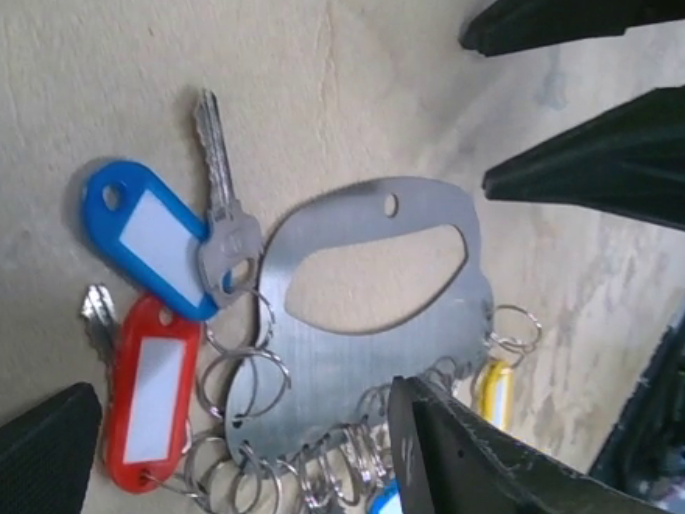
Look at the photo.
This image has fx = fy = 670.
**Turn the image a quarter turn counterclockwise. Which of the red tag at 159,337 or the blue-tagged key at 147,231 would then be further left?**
the blue-tagged key

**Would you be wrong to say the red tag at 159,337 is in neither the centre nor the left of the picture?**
yes

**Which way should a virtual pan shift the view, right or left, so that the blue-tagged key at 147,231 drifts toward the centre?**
left

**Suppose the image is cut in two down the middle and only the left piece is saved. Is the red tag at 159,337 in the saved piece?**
yes

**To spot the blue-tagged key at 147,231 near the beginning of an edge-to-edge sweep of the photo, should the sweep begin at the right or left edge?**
left

